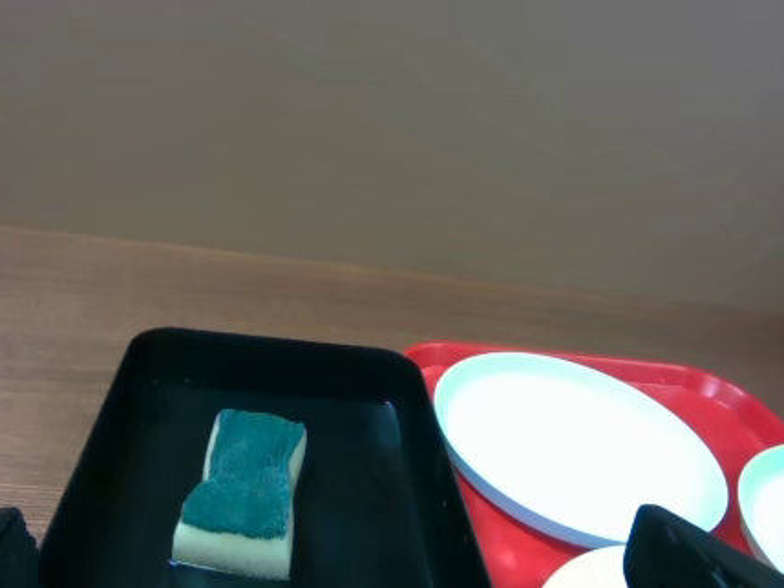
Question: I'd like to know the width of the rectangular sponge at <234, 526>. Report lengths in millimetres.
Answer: about 46 mm

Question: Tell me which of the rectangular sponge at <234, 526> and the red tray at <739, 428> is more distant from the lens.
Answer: the red tray

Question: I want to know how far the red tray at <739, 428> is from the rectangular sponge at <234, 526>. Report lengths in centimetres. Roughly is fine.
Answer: about 41 cm

